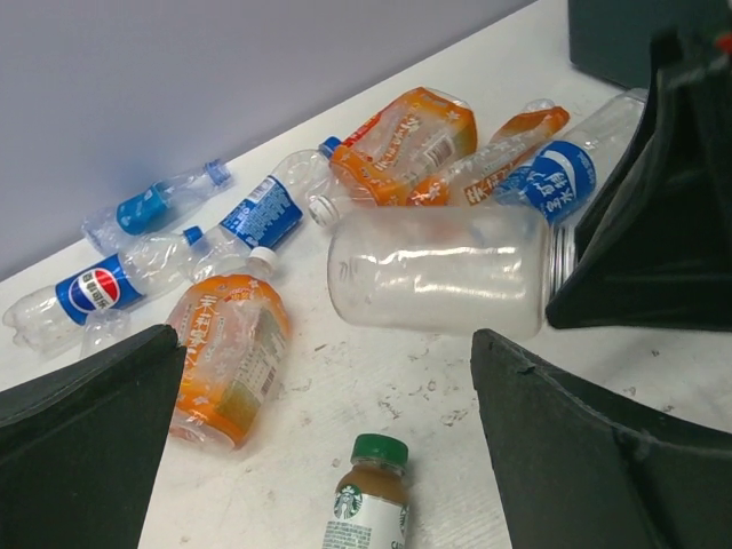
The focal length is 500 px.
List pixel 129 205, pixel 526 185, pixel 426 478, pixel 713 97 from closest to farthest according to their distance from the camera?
pixel 713 97 → pixel 426 478 → pixel 526 185 → pixel 129 205

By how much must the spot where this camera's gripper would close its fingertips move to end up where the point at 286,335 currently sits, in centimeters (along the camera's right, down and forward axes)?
(-6.2, 3.9, 31.5)

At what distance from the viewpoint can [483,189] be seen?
47.9 cm

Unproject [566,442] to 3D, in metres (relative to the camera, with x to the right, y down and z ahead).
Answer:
(0.035, 0.029, 0.087)

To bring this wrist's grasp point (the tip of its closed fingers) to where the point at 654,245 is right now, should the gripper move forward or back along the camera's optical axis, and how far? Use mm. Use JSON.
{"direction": "forward", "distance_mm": 49}

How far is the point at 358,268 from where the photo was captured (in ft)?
0.899

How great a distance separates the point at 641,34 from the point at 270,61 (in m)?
0.413

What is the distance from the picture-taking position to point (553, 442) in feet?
0.305

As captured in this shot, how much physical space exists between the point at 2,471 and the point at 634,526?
0.292 feet

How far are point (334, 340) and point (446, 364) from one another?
0.107m

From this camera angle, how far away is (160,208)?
605mm

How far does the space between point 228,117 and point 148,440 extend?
600 mm

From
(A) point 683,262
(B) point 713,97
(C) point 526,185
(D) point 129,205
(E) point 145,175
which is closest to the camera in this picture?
(B) point 713,97

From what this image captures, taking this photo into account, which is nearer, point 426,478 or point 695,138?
point 695,138

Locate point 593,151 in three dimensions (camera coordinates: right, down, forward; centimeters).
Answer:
(20.1, -10.9, 45.0)

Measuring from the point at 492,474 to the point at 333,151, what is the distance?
365 millimetres

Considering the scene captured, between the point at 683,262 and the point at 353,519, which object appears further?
the point at 353,519

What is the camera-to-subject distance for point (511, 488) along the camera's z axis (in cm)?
11.5

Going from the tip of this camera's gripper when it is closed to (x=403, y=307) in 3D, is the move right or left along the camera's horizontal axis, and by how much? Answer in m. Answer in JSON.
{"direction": "right", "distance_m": 0.033}

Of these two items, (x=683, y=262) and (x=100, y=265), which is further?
(x=100, y=265)

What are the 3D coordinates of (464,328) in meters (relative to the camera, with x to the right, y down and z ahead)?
(0.052, 0.029, 0.264)

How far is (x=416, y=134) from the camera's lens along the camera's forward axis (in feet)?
1.690

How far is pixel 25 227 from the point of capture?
2.070 feet

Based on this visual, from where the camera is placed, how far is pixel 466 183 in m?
0.471

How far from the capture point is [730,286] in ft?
0.627

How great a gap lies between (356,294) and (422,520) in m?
0.186

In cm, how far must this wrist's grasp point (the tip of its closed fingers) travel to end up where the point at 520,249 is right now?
13.7
